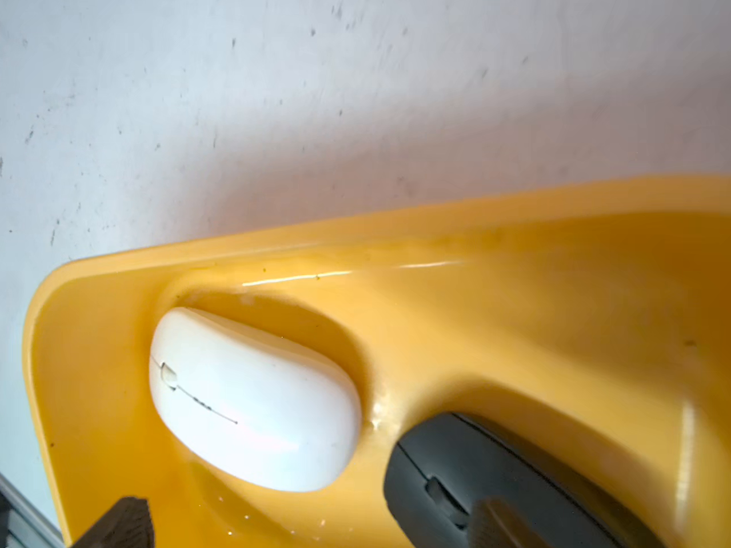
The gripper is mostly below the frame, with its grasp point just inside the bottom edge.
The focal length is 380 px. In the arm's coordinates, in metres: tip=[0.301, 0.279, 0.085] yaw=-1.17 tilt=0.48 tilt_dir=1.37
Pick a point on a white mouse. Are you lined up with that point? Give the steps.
White mouse: pixel (253, 399)
Where the gripper would land: (395, 398)
Gap right in the image ≈ -0.050 m
Gap up in the image ≈ 0.003 m
Image right, in the arm's axes = (cos(yaw), sin(yaw)) = (cos(-1.17), sin(-1.17)) = (0.390, -0.921)
Image up, in the arm's axes = (-sin(yaw), cos(yaw)) = (0.921, 0.390)
Move = gap right × image right + gap up × image up = -0.050 × (0.390, -0.921) + 0.003 × (0.921, 0.390) = (-0.017, 0.047) m
Goal = tip + move = (0.301, 0.279) + (-0.017, 0.047) = (0.284, 0.326) m
Length of the move = √((-0.017)² + 0.047²) = 0.050 m
Lined up (within 0.02 m)? 0.050 ≥ 0.02, so no
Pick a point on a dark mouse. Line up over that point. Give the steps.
Dark mouse: pixel (459, 463)
Where the gripper would land: (395, 398)
Gap right in the image ≈ 0.028 m
Gap up in the image ≈ -0.011 m
Image right, in the arm's axes = (cos(yaw), sin(yaw)) = (cos(-1.17), sin(-1.17)) = (0.390, -0.921)
Image up, in the arm's axes = (-sin(yaw), cos(yaw)) = (0.921, 0.390)
Move = gap right × image right + gap up × image up = 0.028 × (0.390, -0.921) + (-0.011) × (0.921, 0.390) = (0.001, -0.030) m
Goal = tip + move = (0.301, 0.279) + (0.001, -0.030) = (0.302, 0.249) m
Length of the move = √(0.001² + (-0.030)²) = 0.030 m
Lined up before the move (within 0.02 m)? 0.030 ≥ 0.02, so no
